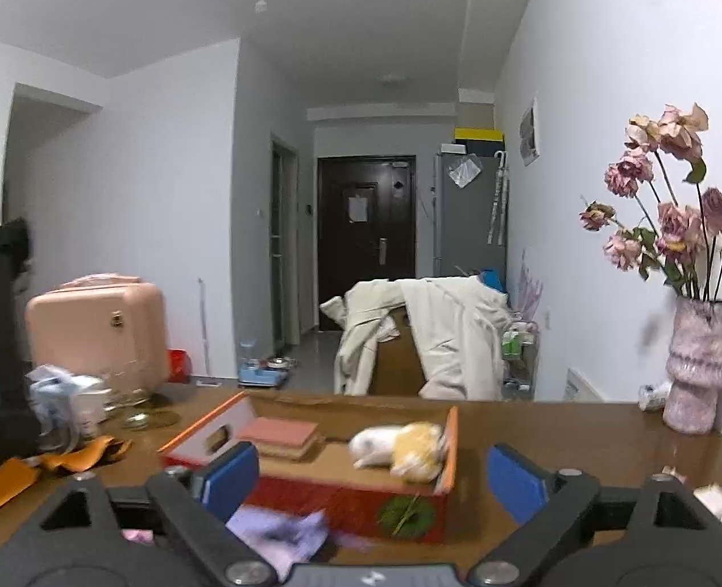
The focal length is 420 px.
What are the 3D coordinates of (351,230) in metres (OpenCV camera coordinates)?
(-0.113, -0.746, 4.988)

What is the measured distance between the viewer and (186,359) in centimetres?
300.2

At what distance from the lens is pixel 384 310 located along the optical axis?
1323 mm

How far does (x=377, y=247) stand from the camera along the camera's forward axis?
4960 mm

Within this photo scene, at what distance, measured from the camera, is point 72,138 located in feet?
9.940

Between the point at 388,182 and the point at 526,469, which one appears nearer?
the point at 526,469

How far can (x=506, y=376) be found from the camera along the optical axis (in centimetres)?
215.8

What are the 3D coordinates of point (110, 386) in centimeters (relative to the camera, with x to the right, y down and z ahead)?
(-46.0, 15.4, 66.1)

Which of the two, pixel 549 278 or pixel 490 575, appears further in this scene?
pixel 549 278

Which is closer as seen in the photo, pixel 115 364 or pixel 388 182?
pixel 115 364

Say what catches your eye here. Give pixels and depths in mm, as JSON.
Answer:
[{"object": "beige coat", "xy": [430, 348], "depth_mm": 1263}, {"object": "orange-rimmed cardboard box", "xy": [350, 501], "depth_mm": 371}, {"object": "pink sponge block", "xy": [276, 432], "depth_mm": 571}]

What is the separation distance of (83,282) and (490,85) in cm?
360.3

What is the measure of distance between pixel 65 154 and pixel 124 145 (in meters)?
0.787

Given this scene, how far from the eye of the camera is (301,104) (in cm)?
437.1

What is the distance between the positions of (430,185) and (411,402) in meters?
4.324

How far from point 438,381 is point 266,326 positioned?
2.691 metres

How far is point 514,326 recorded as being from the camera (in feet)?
6.884

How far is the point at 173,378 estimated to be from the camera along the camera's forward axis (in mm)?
2842
